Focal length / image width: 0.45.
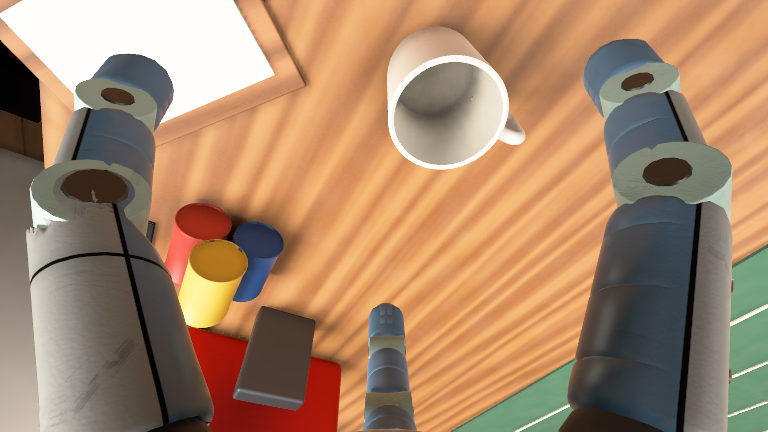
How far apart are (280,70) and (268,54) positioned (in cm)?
1.6

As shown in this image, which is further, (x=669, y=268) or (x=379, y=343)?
(x=379, y=343)

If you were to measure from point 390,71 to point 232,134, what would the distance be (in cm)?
17.8

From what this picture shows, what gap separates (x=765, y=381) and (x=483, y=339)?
2.111 feet

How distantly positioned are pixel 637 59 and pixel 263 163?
353 millimetres

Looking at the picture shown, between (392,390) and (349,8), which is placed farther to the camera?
(349,8)

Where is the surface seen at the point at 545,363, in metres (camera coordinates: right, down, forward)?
(0.309, 0.282, 0.679)

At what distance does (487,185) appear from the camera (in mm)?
410

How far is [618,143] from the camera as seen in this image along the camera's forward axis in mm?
80

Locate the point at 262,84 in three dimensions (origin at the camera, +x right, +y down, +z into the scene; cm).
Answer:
(-11.1, -12.0, 32.5)

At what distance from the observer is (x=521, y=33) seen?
0.307 meters

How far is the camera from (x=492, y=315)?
57.5cm

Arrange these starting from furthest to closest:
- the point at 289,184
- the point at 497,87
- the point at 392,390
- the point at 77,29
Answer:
the point at 289,184 → the point at 77,29 → the point at 497,87 → the point at 392,390

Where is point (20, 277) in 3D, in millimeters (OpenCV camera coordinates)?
(-974, 165, 950)

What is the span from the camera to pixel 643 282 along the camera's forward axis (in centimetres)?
5.5

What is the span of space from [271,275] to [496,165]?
33.4 centimetres

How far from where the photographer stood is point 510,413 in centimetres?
81.5

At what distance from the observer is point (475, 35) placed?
308 mm

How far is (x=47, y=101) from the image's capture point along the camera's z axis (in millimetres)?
336

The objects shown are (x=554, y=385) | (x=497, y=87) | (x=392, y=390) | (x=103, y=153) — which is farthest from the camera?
(x=554, y=385)

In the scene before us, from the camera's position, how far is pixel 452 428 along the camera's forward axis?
0.878 m

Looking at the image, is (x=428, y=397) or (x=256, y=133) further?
(x=428, y=397)

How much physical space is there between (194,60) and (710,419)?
0.370 m
